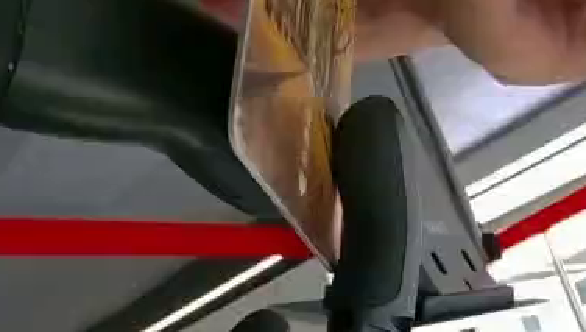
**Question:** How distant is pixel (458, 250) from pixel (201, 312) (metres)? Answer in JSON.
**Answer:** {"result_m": 2.66}

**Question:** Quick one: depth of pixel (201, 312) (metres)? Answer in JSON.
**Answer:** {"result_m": 3.67}

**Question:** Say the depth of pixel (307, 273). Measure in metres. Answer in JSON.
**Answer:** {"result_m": 3.27}

